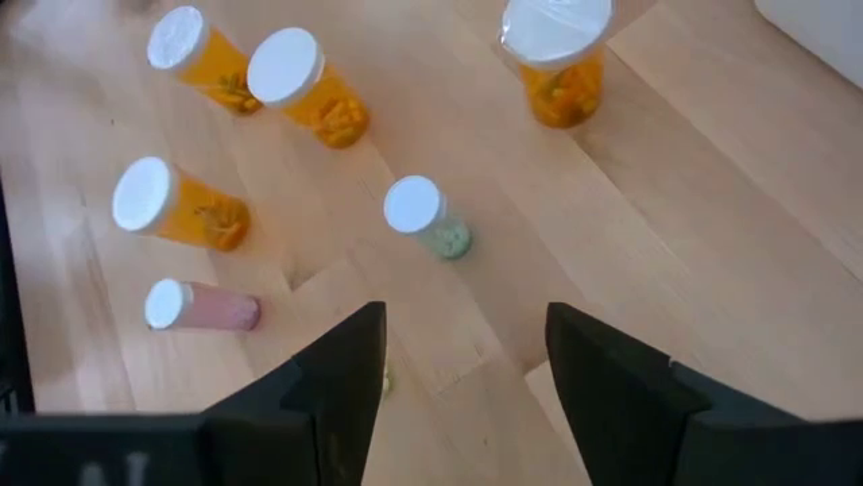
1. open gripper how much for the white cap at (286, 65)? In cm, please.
4.4
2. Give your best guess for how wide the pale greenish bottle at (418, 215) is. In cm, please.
2.3
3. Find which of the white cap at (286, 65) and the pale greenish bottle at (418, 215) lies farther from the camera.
white cap
